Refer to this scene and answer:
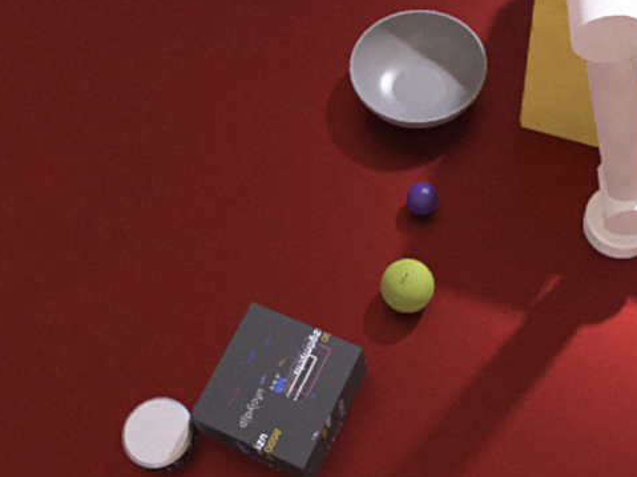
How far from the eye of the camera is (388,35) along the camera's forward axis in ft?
4.74

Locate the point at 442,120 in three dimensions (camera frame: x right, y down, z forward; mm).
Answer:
(168, -160, 1349)

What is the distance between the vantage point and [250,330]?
1.22 metres

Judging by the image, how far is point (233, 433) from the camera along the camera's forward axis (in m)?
1.17

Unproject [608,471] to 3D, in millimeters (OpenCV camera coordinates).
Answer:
(343, 275, 1176)

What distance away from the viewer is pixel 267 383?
3.893ft

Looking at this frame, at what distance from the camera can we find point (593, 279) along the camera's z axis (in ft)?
4.21

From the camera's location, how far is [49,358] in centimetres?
132.2

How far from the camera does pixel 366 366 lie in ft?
4.10

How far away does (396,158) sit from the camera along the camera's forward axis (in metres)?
1.39

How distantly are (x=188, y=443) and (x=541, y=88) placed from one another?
633 mm

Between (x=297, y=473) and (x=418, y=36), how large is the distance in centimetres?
65.1
